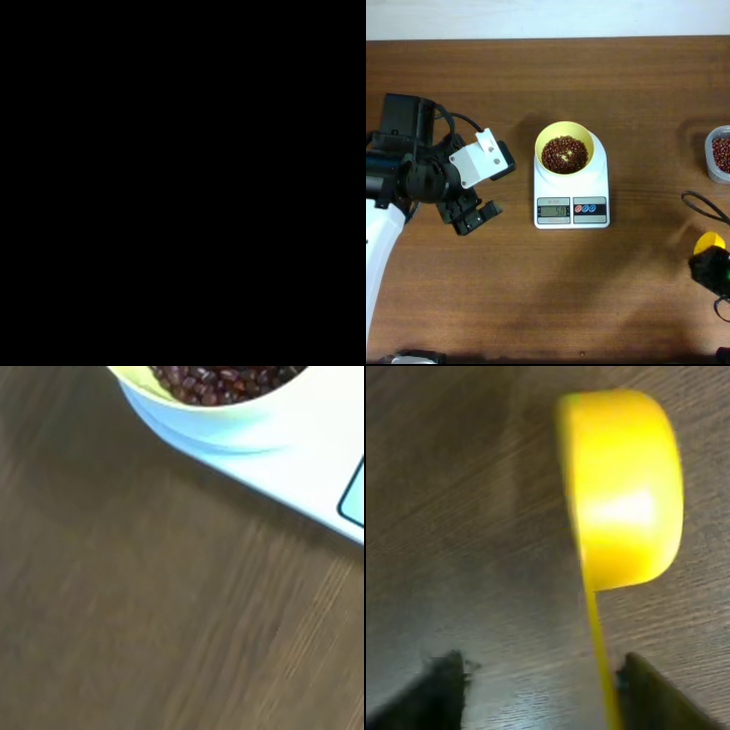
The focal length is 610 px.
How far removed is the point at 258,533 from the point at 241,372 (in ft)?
0.27

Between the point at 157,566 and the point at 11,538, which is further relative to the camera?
the point at 11,538

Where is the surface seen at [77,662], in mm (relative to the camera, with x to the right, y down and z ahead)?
(-54, 63, 353)

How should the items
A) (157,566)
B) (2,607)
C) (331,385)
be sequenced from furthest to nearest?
1. (2,607)
2. (157,566)
3. (331,385)

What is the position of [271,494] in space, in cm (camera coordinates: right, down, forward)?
(4.5, -2.7, 30.9)

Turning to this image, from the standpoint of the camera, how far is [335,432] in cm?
30.0

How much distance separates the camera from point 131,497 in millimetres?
357

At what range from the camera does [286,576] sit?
1.056 ft

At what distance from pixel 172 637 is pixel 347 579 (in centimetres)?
10.0

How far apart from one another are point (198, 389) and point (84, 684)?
0.551 feet

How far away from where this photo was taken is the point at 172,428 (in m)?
0.32

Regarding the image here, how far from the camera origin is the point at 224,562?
334 millimetres

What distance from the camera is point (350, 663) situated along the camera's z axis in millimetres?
304

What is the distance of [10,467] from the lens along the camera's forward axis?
38.3cm

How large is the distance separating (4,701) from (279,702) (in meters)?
0.15

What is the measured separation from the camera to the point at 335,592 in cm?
31.2

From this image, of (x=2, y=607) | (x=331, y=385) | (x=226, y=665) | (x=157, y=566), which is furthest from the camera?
(x=2, y=607)

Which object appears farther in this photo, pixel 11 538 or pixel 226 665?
pixel 11 538

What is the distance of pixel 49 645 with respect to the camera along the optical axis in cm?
36.0

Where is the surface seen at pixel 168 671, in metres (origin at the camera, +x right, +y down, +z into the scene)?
(-0.006, 0.066, 0.335)

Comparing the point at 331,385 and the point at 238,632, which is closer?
the point at 331,385

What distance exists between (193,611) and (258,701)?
60mm

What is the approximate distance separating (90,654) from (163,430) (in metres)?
0.13
